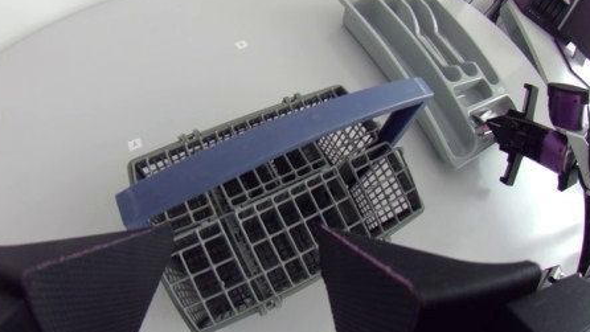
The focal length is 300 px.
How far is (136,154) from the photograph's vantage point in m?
0.34

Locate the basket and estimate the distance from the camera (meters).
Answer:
(277, 209), 0.220 meters

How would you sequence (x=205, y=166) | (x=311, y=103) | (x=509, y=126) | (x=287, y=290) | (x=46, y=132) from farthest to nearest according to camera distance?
1. (x=509, y=126)
2. (x=46, y=132)
3. (x=311, y=103)
4. (x=287, y=290)
5. (x=205, y=166)

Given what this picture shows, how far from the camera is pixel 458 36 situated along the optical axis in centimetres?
55.2

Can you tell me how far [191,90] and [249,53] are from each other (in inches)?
4.54

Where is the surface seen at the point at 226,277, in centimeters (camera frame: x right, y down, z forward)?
(-4.8, 8.0, 20.2)

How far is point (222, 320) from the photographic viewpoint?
18.4cm

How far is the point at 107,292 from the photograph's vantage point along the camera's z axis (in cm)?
6.0

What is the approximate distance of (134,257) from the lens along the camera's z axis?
77mm

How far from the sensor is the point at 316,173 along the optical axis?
0.24 m

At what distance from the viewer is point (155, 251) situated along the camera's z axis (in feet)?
0.30

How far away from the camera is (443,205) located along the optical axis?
1.307 feet

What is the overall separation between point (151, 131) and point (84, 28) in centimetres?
29.9

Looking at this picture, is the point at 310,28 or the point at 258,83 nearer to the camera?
the point at 258,83

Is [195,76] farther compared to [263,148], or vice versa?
[195,76]

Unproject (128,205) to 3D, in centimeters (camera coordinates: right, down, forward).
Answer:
(-7.6, 1.9, 12.2)

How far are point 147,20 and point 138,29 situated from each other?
0.03m

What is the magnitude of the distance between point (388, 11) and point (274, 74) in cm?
26.0
